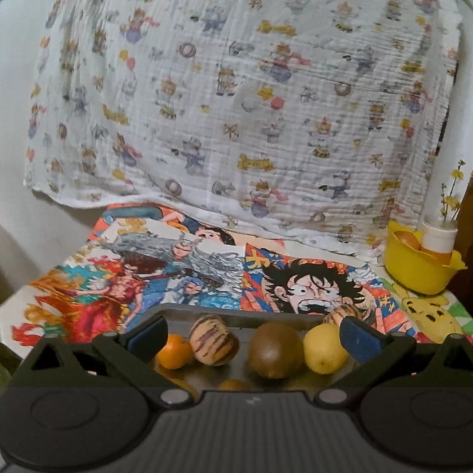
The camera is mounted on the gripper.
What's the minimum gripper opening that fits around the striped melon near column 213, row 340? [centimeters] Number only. 5.1
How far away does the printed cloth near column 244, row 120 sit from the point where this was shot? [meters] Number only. 0.467
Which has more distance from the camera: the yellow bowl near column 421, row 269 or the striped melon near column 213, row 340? yellow bowl
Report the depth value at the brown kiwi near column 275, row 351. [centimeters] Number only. 24.5
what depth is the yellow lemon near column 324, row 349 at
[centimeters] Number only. 25.6
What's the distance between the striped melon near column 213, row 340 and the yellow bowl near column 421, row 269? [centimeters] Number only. 43.8
